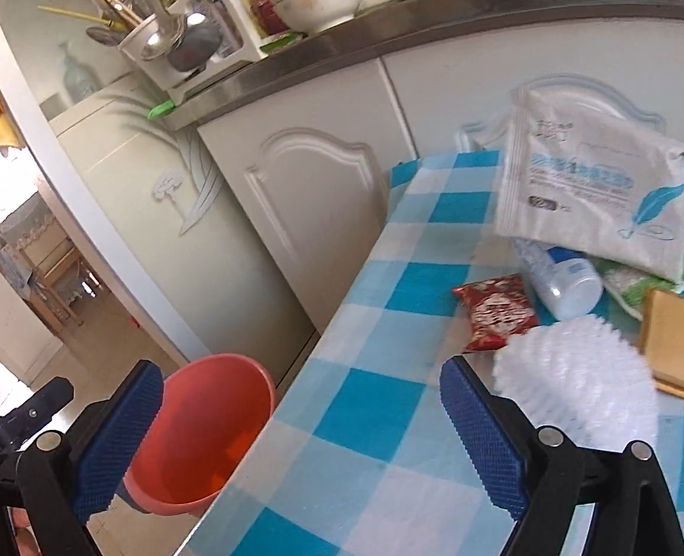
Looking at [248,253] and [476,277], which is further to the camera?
[248,253]

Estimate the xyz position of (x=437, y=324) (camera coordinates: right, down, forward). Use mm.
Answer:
(68, 33, 252)

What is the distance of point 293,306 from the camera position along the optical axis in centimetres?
100.1

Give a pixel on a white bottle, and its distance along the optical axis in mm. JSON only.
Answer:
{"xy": [563, 280], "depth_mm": 193}

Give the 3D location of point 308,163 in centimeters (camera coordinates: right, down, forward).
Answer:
(-5.2, -18.6, 57.2)

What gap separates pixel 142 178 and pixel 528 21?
0.703 m

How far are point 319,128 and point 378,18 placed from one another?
206 millimetres

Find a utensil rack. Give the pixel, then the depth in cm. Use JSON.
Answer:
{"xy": [172, 76], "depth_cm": 49.0}

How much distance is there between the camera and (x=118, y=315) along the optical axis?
1919 millimetres

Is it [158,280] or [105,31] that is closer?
[105,31]

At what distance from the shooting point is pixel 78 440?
63mm

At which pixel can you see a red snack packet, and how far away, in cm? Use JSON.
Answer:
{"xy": [495, 312], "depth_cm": 21.6}

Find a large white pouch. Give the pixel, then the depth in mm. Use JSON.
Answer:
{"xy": [593, 191], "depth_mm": 181}

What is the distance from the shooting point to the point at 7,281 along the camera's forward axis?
166.5 centimetres

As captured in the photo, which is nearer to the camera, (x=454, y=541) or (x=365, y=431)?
(x=454, y=541)

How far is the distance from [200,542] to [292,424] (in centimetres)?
10.4

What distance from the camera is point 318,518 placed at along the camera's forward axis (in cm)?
17.2

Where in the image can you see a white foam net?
(581,386)

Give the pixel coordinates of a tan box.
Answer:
(678, 342)

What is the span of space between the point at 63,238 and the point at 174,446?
228.1cm

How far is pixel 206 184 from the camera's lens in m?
0.746

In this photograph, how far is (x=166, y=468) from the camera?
0.401 m

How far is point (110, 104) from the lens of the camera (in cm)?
54.8
